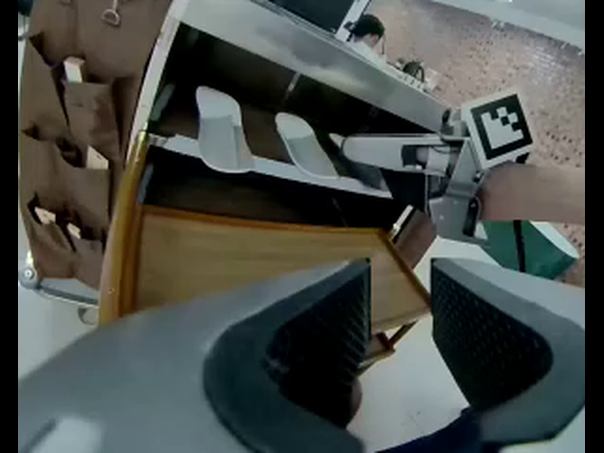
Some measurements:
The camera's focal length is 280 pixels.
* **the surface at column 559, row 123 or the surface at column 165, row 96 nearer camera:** The surface at column 165, row 96.
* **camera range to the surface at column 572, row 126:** 1.91 meters.
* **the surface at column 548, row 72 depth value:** 2.01 meters.
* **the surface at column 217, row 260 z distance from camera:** 0.60 meters.
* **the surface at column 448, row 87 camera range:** 3.07 meters.
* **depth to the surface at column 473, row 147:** 0.21 meters.
